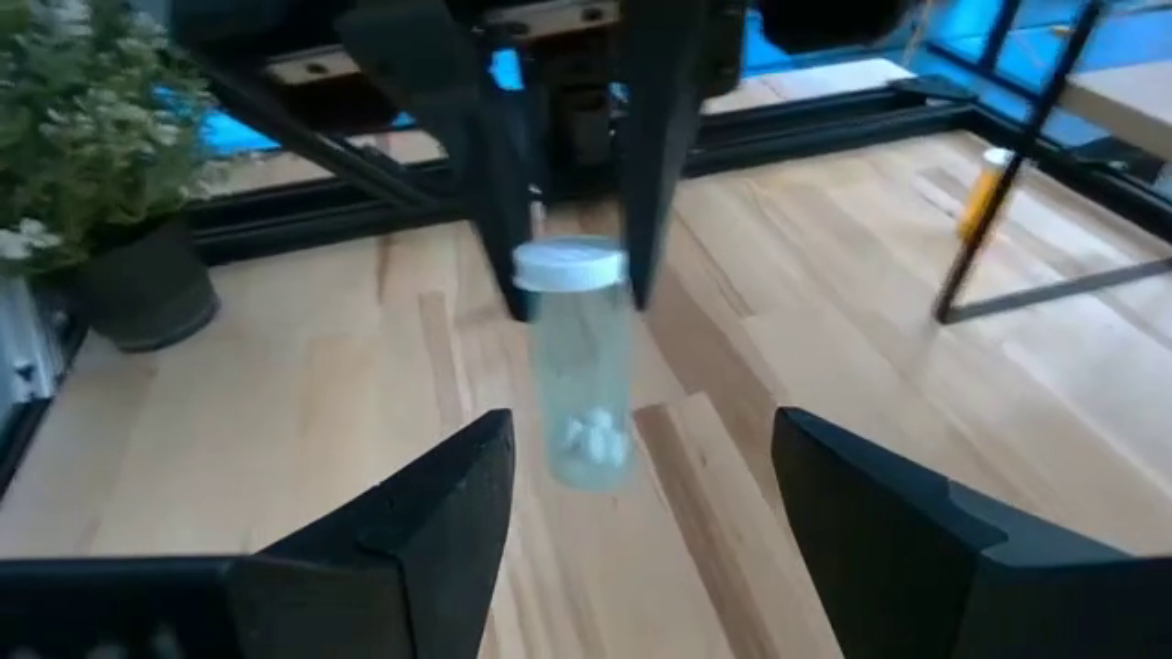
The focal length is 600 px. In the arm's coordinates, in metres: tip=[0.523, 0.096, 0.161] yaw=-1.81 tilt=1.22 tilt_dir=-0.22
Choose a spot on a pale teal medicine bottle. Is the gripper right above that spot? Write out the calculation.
Pale teal medicine bottle: pixel (586, 394)
Where the gripper would land: below the picture
Error right in the picture ≈ -0.014 m
Error up in the picture ≈ 0.028 m
Picture right, in the arm's axes = (cos(yaw), sin(yaw)) = (cos(-1.81), sin(-1.81)) = (-0.237, -0.972)
Picture up, in the arm's axes = (-sin(yaw), cos(yaw)) = (0.972, -0.237)
Move = error right * picture right + error up * picture up = -0.014 * (-0.237, -0.972) + 0.028 * (0.972, -0.237) = (0.031, 0.007) m
Goal = tip + move = (0.523, 0.096) + (0.031, 0.007) = (0.554, 0.103) m
Length of the move = sqrt(0.031^2 + 0.007^2) = 0.032 m
Lined up (within 0.02 m)? 0.032 >= 0.02, so no
